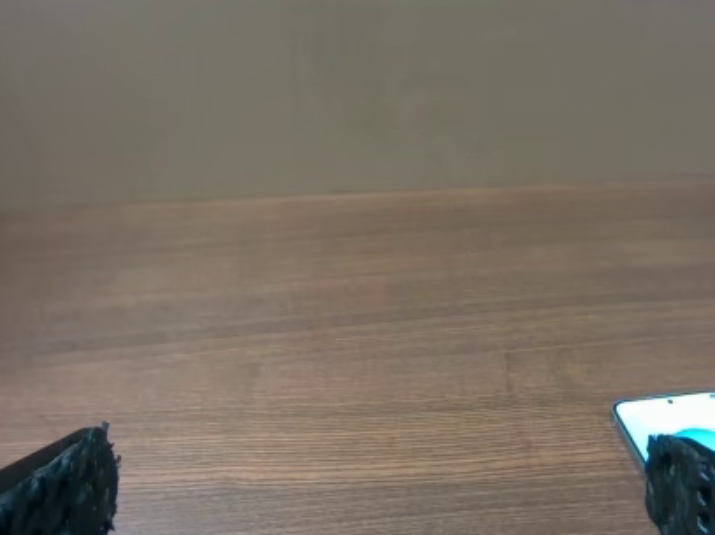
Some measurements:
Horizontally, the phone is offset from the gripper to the right.
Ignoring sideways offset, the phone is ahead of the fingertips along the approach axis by 17.5 centimetres.
